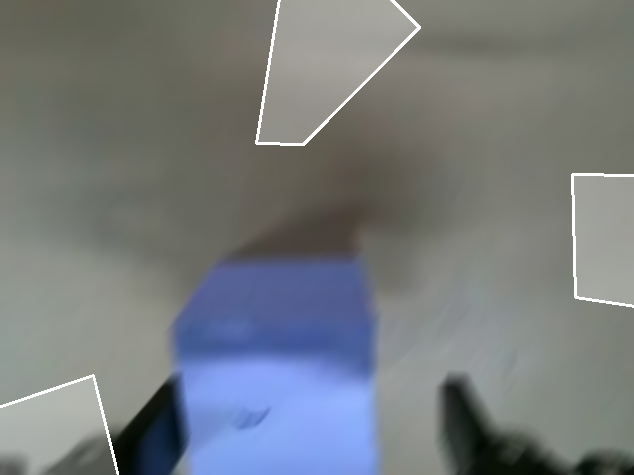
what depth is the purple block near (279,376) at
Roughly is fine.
approximately 12 cm
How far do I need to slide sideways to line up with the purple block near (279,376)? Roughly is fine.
1 cm left
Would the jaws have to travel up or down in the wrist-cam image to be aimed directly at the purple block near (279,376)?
up
